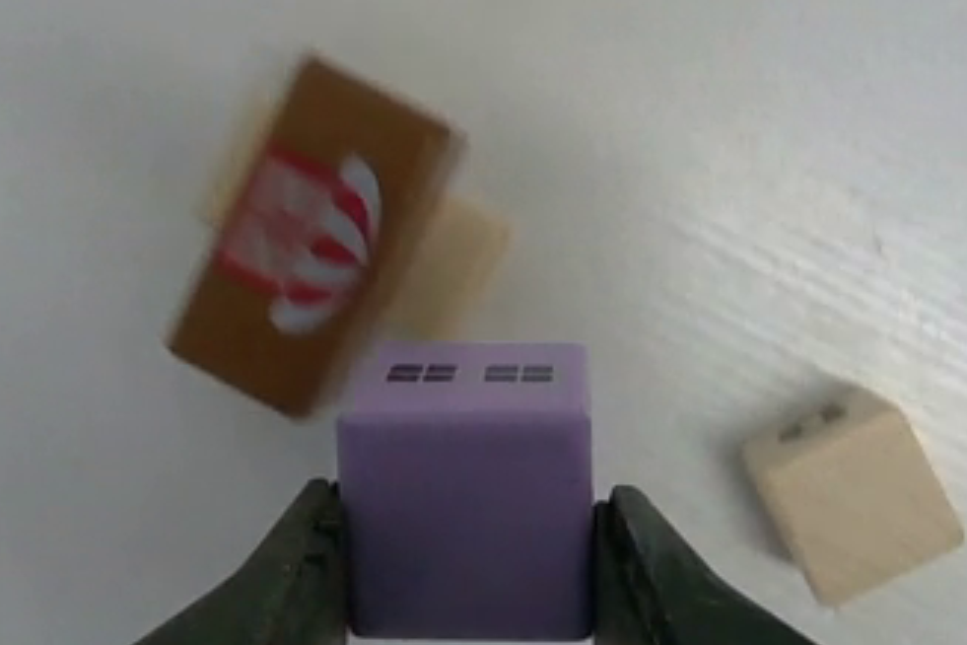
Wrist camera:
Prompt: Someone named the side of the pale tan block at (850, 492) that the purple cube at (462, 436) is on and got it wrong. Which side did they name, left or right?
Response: right

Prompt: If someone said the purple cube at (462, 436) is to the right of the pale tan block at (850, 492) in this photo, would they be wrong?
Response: yes

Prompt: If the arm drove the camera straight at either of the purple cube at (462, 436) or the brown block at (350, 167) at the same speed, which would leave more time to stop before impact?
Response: the brown block

